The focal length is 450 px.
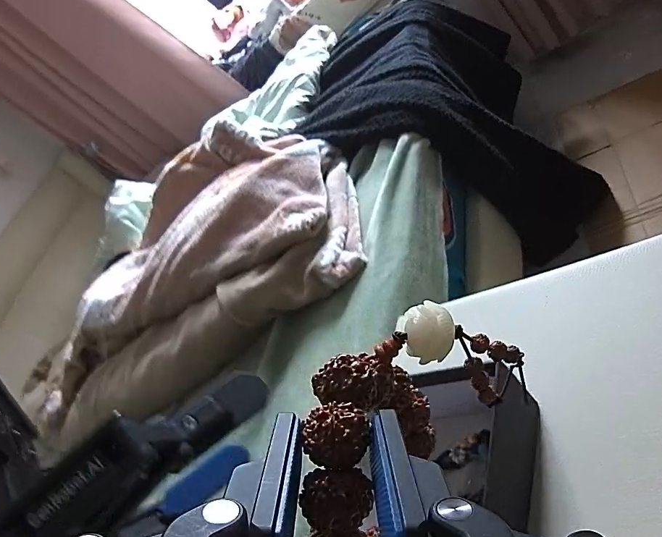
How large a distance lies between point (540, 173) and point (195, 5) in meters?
2.130

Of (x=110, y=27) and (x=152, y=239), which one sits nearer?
(x=152, y=239)

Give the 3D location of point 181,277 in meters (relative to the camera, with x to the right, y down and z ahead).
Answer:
(-0.202, 0.010, 0.582)

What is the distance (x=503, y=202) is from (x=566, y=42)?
0.981 meters

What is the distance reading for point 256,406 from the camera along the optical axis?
175 millimetres

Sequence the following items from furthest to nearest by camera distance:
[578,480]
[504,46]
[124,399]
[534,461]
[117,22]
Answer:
[117,22] > [504,46] > [124,399] > [534,461] > [578,480]

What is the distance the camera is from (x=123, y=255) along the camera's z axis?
112.4 cm

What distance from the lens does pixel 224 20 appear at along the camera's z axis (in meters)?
2.247

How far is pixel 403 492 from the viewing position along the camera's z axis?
0.270ft

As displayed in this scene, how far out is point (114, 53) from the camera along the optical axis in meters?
1.612

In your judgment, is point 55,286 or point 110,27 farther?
point 55,286

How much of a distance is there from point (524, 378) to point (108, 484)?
22.9 centimetres

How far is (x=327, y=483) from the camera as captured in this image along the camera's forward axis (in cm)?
10.8

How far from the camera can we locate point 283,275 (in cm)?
49.1

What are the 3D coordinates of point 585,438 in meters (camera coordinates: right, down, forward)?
(0.137, 0.088, 0.199)

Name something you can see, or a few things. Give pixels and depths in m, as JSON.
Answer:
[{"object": "box", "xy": [517, 451], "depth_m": 0.198}, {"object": "table", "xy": [615, 306], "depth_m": 0.232}]

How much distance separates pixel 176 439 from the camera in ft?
0.471

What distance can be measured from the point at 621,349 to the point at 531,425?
69 mm
